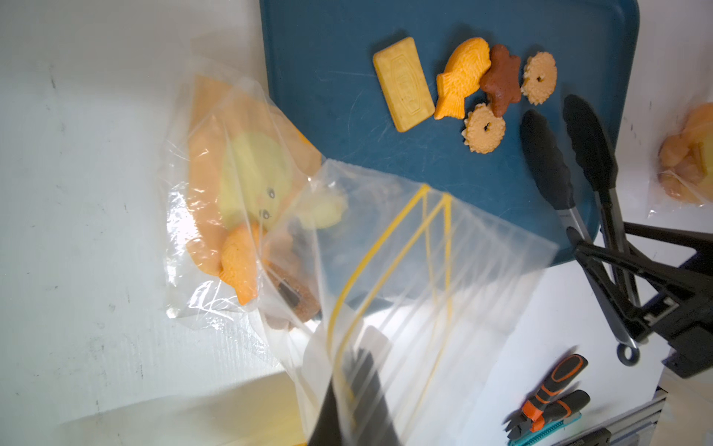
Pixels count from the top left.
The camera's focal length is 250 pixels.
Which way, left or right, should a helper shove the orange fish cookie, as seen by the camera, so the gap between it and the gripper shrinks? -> right
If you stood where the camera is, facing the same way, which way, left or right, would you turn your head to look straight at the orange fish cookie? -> left
